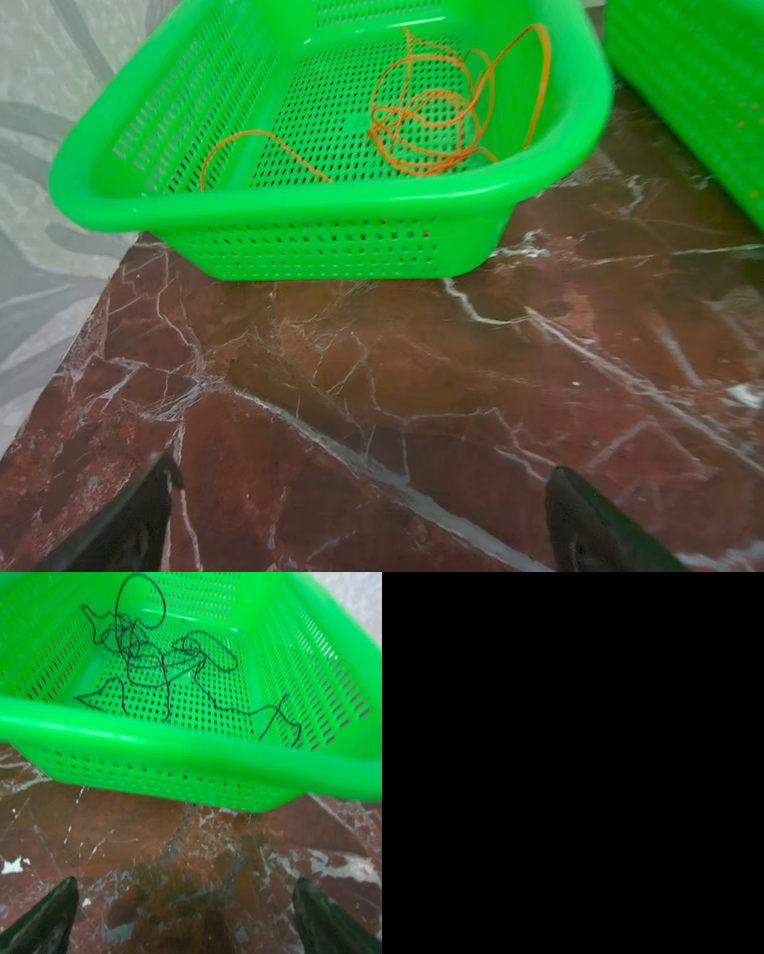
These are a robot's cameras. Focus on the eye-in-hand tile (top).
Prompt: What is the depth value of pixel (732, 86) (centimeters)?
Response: Depth: 19.2 centimeters.

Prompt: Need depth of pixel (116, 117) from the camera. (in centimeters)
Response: 21.4 centimeters from the camera.

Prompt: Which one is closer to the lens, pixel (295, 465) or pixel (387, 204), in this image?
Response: It's pixel (387, 204).

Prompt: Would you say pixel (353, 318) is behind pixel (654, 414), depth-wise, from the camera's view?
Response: Yes

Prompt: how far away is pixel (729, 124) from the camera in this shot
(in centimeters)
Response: I'd say 20.2 centimeters.

